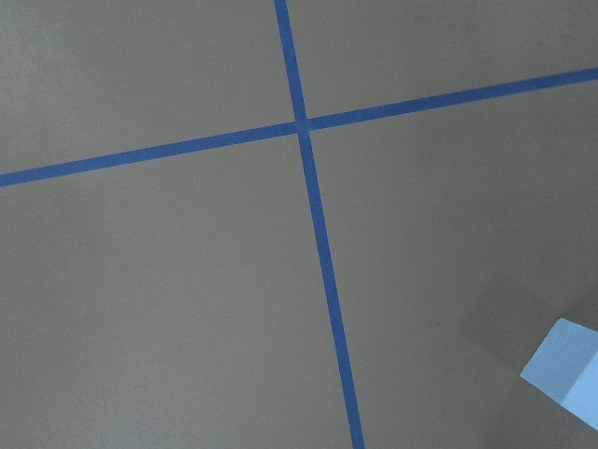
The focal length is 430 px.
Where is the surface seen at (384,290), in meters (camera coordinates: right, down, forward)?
(0.072, 0.054, 0.364)

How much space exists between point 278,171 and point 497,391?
10.32 inches

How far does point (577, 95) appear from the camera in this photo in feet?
1.17

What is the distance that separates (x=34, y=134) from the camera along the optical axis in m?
0.36

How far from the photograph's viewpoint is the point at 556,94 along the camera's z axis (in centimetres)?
35.6

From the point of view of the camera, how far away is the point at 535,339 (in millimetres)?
365

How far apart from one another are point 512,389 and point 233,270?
0.26 meters

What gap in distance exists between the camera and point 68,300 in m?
0.37

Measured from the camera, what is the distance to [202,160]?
0.36 meters

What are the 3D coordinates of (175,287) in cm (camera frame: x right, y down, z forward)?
(-10.4, 5.2, 36.6)

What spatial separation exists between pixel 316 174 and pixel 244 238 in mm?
80

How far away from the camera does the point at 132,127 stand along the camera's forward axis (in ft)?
1.18

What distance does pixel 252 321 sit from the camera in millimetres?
366

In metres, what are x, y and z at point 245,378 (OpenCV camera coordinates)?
(-0.046, 0.129, 0.369)

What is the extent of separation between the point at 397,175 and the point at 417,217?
0.04 meters

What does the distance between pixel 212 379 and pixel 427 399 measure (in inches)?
7.22

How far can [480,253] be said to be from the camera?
0.36 meters

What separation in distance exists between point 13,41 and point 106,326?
25.0 cm
